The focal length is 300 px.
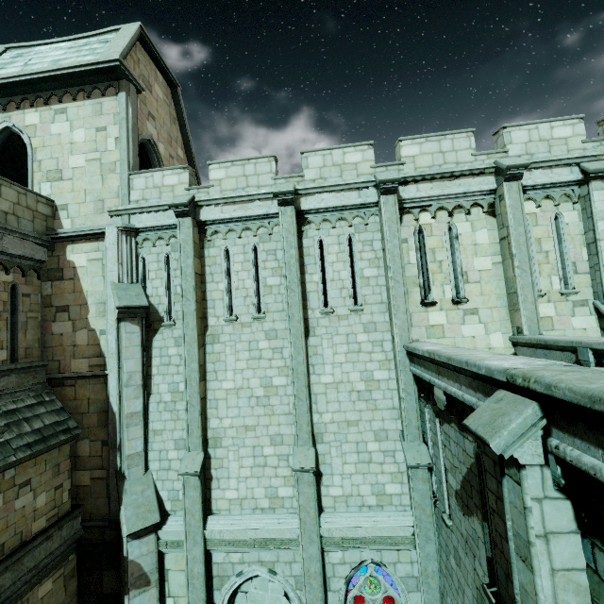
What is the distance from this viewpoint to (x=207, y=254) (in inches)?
408

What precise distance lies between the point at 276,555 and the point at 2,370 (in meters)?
9.67

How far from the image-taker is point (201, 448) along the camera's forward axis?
928cm

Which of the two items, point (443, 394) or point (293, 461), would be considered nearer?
point (443, 394)

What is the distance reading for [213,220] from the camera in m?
10.2

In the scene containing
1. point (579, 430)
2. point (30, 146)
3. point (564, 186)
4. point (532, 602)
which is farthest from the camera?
point (30, 146)

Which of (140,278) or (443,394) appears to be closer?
(443,394)

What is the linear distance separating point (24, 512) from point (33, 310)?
587 cm

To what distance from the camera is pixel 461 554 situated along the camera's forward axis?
6746mm

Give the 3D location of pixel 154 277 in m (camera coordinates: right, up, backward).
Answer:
(-5.12, 0.83, -10.48)

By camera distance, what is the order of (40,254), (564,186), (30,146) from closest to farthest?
(564,186)
(40,254)
(30,146)

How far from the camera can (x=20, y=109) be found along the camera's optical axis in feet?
37.0

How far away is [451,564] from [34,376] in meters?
13.2

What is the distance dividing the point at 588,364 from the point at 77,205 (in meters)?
15.5

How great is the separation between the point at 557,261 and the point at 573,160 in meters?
3.09

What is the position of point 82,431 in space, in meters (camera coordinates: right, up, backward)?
(-7.32, -4.33, -10.08)

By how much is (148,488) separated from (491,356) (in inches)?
400

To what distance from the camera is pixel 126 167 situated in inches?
418

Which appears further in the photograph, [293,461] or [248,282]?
[248,282]

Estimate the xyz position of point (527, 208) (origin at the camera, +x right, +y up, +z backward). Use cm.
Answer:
(710, 296, -953)

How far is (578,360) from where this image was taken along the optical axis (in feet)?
21.9

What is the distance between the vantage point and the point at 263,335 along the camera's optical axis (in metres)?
9.95

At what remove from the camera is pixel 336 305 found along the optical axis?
9820 mm
